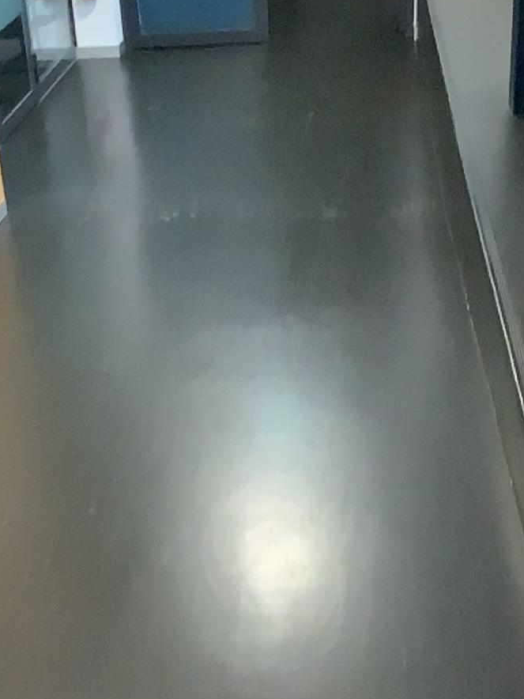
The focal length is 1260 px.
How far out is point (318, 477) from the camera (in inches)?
126

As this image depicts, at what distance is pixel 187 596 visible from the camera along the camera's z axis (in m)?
2.71

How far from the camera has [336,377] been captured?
3.79 m

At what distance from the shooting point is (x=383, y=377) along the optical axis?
3.78m

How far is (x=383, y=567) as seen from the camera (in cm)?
279

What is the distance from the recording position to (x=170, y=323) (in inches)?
170
